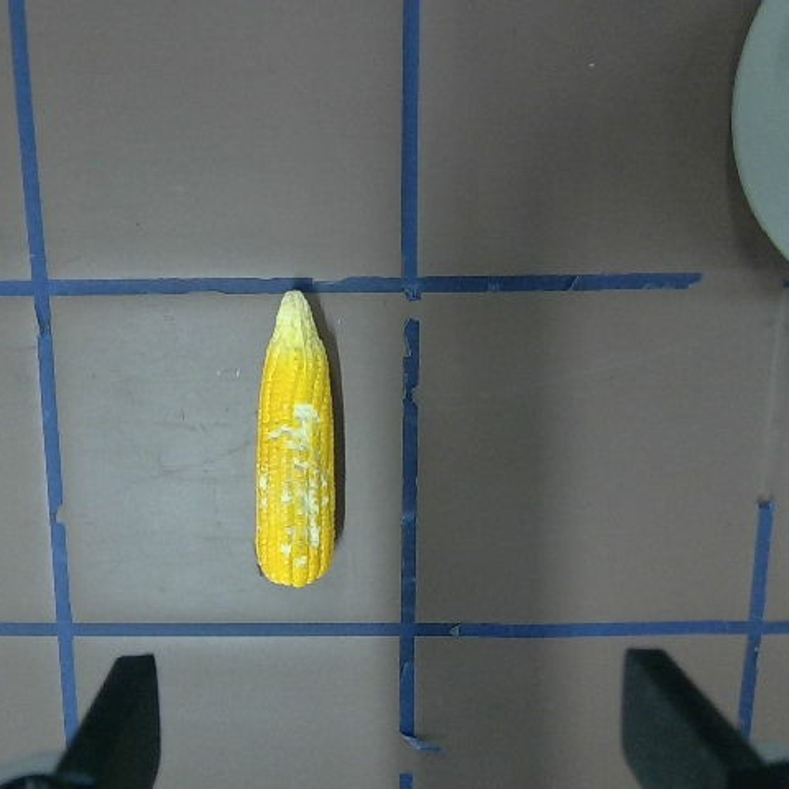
Distance from the jaw tips to the corn along the approach axis? (Unit: inches)
11.9

Does the corn sit on the left-hand side of the gripper in this picture?
Yes

In the eye-in-hand camera, how far vertically is the corn from the gripper's approach line? (Unit: inches)
up: 0.3

